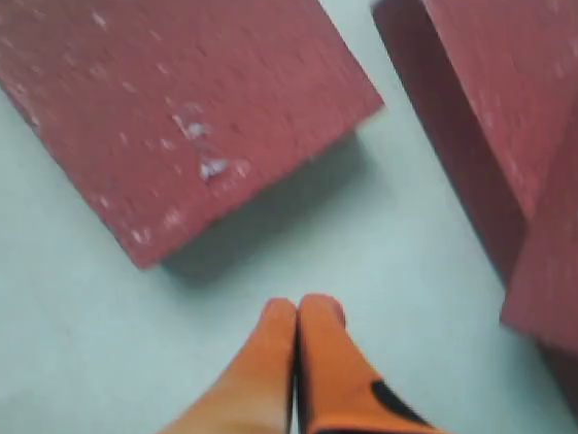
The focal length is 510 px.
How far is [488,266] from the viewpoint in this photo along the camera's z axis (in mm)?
265

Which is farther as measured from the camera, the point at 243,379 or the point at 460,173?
the point at 460,173

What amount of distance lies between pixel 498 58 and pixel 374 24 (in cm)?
7.0

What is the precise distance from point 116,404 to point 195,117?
5.44 inches

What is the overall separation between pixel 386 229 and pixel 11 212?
176 millimetres

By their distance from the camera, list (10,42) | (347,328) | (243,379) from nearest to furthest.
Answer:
1. (243,379)
2. (10,42)
3. (347,328)

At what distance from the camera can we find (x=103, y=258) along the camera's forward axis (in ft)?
0.782

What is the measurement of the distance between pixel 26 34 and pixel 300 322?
0.502 ft

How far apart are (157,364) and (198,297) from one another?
0.035 metres

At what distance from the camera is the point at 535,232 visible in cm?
21.0

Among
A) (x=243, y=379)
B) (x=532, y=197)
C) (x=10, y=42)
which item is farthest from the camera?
(x=532, y=197)

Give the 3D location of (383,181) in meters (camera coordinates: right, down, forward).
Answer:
(0.048, -0.018, 0.256)

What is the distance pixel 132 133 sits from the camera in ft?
0.621

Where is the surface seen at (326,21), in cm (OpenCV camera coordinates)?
(1.5, -7.9, 20.2)

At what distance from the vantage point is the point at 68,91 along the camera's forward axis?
0.610 feet

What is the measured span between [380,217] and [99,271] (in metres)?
0.137

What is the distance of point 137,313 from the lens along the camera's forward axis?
23.9 cm

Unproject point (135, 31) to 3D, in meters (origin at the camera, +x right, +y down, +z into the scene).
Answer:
(-0.057, -0.069, 0.190)

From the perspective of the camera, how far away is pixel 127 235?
18.9 cm

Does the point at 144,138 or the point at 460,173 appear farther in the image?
the point at 460,173

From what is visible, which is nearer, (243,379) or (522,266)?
(243,379)

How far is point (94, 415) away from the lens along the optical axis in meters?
0.238

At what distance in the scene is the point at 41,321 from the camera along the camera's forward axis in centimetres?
23.5
